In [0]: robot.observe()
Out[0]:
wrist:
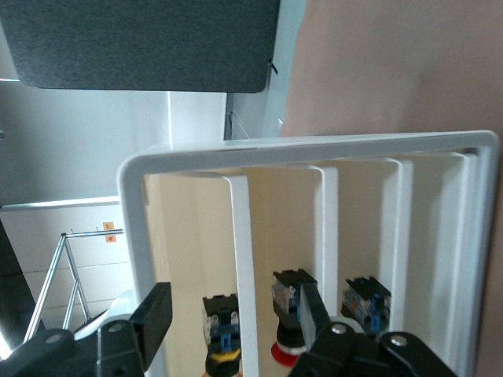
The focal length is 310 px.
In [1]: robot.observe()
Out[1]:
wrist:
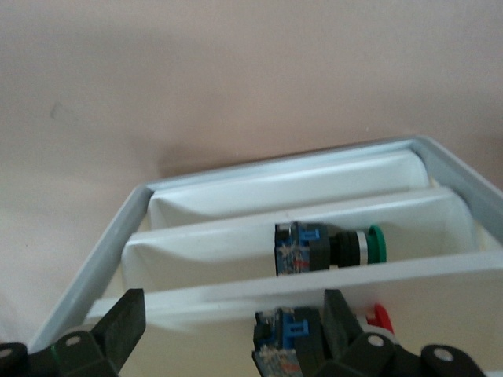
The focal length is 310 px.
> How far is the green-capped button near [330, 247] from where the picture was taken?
21.4 cm.
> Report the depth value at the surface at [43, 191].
34.2 cm.
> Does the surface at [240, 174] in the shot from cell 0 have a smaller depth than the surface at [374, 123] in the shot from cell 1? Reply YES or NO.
YES.
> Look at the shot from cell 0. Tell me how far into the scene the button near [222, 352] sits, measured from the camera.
24.4 cm.
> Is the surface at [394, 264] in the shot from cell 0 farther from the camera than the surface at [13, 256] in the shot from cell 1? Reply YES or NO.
NO.
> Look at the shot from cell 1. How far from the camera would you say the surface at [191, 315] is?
18.4 cm.
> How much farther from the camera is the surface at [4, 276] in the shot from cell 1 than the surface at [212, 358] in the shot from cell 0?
18.1 cm.
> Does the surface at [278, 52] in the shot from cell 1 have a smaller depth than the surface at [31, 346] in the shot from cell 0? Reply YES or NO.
NO.
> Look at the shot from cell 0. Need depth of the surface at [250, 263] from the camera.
21.2 cm.
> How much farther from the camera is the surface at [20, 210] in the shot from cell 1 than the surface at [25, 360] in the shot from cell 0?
26.5 cm.
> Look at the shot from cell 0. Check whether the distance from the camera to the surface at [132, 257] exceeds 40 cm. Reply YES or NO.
NO.
